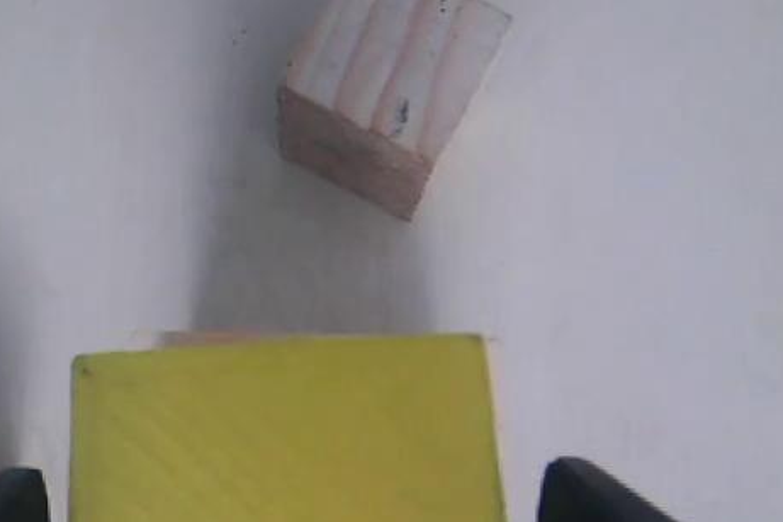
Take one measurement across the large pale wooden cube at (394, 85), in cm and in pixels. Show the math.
Real span: about 5.0 cm
Opposite edges: (305, 38), (461, 120)
Apparent span = sqrt((461 - 305)^2 + (120 - 38)^2) = 176 px
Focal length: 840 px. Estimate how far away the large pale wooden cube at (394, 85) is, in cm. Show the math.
Depth = focal length * real span / apparent span = 840 * 5.0 / 176 = 23.9 cm
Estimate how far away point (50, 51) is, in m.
0.293
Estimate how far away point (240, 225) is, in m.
0.275
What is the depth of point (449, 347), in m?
0.120
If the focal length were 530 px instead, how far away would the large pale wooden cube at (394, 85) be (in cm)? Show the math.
Depth = focal length * real span / apparent span = 530 * 5.0 / 176 = 15.1 cm
